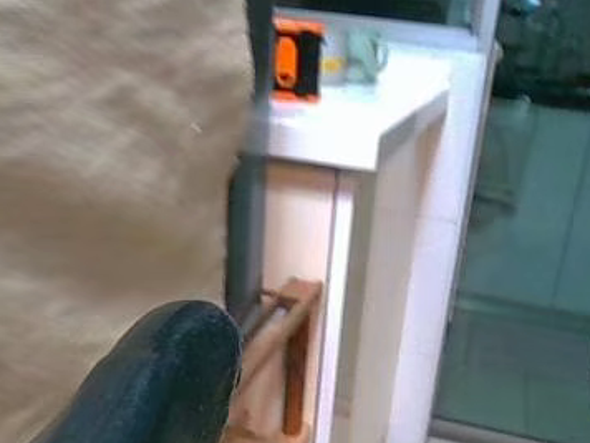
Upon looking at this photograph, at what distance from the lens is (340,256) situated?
2.265 feet

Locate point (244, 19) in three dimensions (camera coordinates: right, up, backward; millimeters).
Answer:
(-29, 121, -423)

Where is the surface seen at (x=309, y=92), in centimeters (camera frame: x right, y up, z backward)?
(1.7, 14.5, -77.3)

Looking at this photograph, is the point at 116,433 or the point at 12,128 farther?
the point at 12,128

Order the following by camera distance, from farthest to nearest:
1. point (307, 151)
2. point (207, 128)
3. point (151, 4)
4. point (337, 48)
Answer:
1. point (337, 48)
2. point (307, 151)
3. point (207, 128)
4. point (151, 4)

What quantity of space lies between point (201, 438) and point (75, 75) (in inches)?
8.96

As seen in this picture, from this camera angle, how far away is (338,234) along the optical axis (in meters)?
0.685

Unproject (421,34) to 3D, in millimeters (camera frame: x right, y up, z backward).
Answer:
(201, 294, -1073)

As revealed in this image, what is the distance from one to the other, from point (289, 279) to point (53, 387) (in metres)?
0.415

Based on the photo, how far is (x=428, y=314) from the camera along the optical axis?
1175 mm

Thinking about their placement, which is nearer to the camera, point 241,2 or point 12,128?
point 12,128

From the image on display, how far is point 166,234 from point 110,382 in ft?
1.009

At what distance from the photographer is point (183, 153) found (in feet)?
1.240

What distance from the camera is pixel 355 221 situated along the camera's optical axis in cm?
69.1

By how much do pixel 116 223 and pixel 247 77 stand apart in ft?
0.503

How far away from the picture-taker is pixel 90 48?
29.1 centimetres

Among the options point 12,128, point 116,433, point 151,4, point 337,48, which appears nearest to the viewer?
point 116,433

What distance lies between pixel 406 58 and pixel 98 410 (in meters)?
1.061

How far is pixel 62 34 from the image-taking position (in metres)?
0.275

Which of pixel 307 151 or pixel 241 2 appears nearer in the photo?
pixel 241 2

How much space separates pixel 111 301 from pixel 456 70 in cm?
84.2

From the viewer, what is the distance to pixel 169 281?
0.391 m

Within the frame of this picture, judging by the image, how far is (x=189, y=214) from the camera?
15.73 inches
